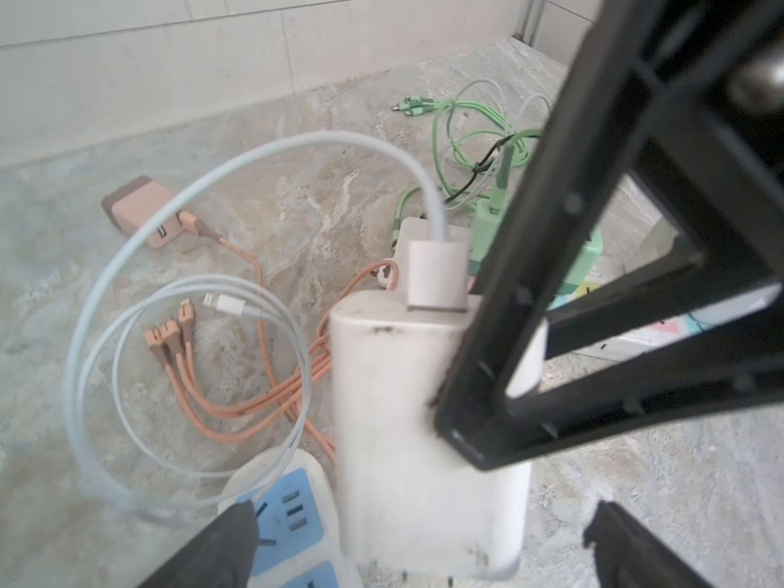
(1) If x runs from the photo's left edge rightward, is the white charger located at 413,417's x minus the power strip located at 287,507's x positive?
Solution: yes
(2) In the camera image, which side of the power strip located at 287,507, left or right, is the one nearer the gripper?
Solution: right
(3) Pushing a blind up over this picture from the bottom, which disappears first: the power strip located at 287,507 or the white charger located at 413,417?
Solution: the power strip
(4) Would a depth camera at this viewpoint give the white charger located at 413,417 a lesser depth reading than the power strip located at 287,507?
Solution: yes
